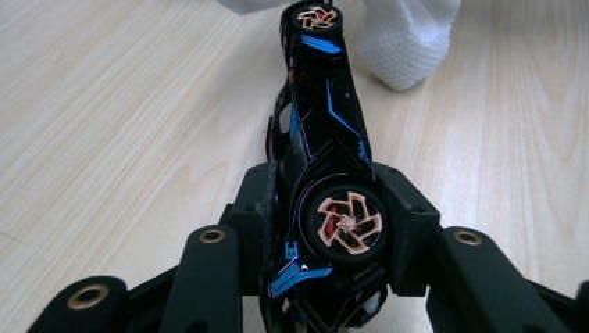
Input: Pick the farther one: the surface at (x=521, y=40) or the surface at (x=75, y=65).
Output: surface at (x=75, y=65)
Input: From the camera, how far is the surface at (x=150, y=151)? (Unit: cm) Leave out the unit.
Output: 18.2
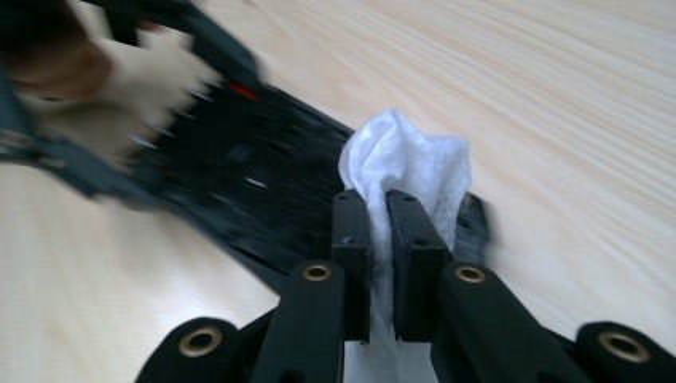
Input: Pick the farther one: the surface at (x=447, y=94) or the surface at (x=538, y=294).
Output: surface at (x=447, y=94)
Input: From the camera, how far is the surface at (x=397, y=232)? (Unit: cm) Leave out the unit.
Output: 8.0
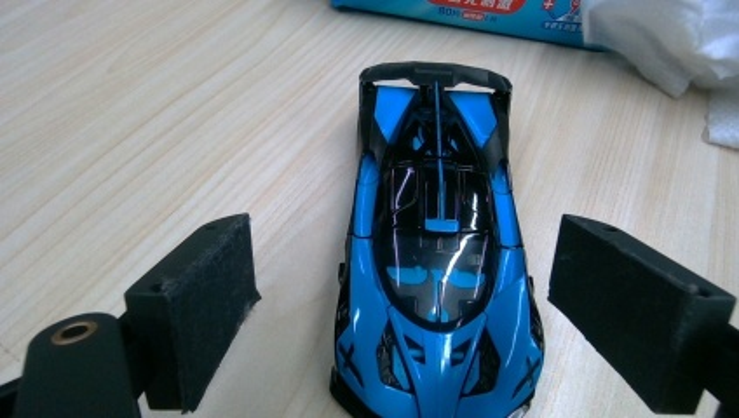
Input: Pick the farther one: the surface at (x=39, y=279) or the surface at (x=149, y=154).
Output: surface at (x=149, y=154)
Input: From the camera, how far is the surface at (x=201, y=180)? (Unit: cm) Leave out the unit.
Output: 17.8
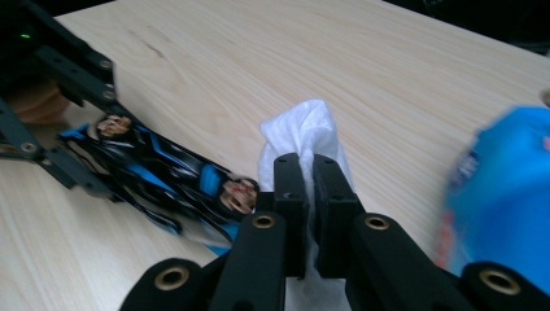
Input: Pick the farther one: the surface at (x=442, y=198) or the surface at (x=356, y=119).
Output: surface at (x=356, y=119)
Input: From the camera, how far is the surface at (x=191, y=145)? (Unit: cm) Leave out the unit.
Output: 23.9
